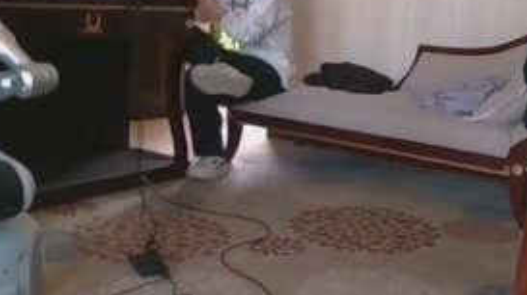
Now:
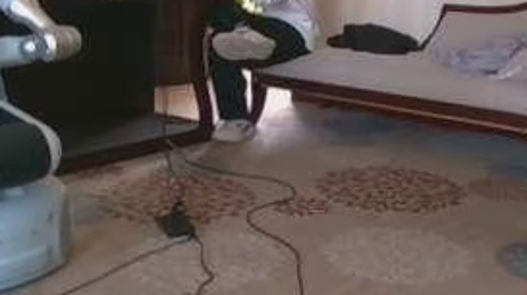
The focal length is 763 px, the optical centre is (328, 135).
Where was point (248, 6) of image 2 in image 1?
[225, 42]
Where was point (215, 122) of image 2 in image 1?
[190, 158]
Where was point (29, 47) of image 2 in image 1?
[5, 83]
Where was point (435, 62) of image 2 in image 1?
[410, 102]
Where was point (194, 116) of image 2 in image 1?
[168, 152]
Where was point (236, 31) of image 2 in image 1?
[214, 66]
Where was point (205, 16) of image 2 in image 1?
[182, 52]
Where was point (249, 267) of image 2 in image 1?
out of view
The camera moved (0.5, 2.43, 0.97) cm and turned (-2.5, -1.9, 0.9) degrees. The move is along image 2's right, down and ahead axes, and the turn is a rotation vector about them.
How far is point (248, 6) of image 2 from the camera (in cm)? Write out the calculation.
Match in image 1: (225, 42)
Lens distortion: small
With the camera's turn undone = (225, 42) rotated by (2.5, 1.9, -0.9) degrees = (248, 10)
Shift in y = 10 - 6 = 4 px, too small to triangulate
Estimated depth ≈ 356.1 cm
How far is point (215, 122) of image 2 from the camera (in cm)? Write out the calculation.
Match in image 1: (190, 158)
Lens distortion: small
With the camera's turn undone = (190, 158) rotated by (2.5, 1.9, -0.9) degrees = (216, 127)
Shift in y = 127 - 122 = 5 px, too small to triangulate
Estimated depth ≈ 360.7 cm
